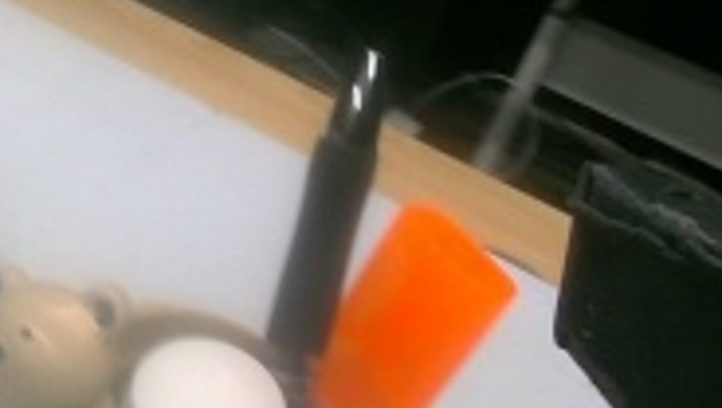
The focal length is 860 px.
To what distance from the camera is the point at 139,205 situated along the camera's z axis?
334 millimetres

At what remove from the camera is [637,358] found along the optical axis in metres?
0.094

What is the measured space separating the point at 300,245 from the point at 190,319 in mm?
48

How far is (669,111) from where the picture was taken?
163.3cm

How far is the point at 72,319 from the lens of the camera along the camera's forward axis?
140mm

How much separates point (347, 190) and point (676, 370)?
0.228 ft

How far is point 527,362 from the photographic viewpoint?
1.100 feet

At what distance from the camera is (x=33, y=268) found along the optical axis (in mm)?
286

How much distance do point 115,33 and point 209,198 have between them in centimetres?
17.7

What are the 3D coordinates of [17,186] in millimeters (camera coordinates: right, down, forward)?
(-135, -7, 319)

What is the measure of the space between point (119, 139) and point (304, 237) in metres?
0.240

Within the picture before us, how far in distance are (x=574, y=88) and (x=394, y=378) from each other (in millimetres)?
1588

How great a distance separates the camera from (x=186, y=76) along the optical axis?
18.27 inches

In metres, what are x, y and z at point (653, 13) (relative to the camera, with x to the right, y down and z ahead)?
(0.481, -0.324, 1.560)

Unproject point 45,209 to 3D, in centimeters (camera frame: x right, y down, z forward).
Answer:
(-12.1, 0.2, 31.3)

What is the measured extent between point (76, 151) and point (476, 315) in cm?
25.1

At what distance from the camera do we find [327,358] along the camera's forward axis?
0.514ft

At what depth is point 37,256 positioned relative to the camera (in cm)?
29.2
